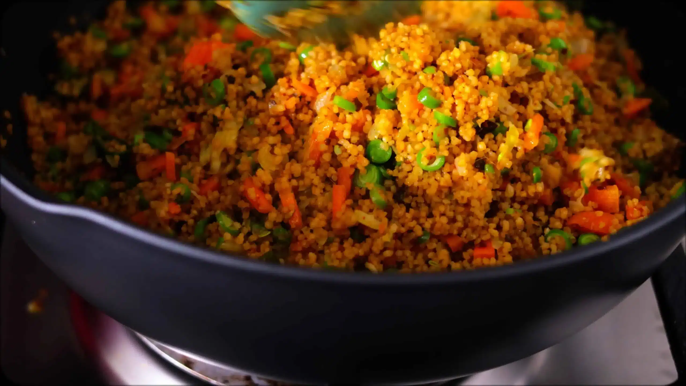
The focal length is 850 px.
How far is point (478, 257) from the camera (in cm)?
30.9
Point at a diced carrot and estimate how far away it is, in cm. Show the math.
Position in the image: (592, 222)
Edge pixels: (566, 221), (612, 223)
Size in pixels = √((612 − 566)² + (223 − 221)²) = 46 px
True size ≈ 1.7 cm
Distance = focal length × true size ÷ size in pixels = 850 × 1.7 ÷ 46 = 31.4 cm
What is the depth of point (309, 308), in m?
0.246
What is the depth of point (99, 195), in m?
0.337
